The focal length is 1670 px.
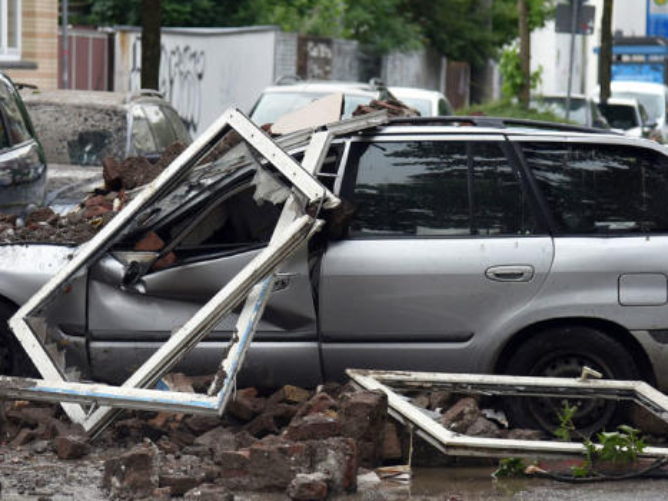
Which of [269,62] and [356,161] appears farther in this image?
[269,62]

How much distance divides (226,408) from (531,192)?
1.81 meters

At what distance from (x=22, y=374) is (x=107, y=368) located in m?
0.53

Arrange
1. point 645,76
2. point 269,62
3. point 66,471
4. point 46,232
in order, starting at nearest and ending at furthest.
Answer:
point 66,471 → point 46,232 → point 269,62 → point 645,76

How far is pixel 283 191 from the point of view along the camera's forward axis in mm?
7529

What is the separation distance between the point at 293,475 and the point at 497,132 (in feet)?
7.35

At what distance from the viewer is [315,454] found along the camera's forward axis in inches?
271

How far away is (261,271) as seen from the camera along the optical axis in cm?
723

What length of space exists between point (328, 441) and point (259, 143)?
4.76 feet

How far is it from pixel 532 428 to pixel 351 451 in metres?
1.34

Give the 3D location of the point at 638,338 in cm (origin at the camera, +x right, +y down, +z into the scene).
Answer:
(144, 42, 797)

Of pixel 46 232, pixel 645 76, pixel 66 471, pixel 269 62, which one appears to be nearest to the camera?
pixel 66 471

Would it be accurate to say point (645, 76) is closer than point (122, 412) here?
No

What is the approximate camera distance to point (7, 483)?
683 centimetres

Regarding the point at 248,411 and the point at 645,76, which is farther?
the point at 645,76

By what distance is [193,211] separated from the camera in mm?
7987

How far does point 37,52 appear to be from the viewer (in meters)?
25.5

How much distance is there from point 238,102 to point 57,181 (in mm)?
15205

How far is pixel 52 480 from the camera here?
6.89 metres

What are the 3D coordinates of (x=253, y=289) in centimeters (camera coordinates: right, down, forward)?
(-35, 17, 736)

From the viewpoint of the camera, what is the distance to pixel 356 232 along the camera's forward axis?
7.94 metres

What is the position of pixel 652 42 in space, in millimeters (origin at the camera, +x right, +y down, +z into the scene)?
(9355, -6111, 49177)

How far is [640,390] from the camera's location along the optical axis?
772 centimetres
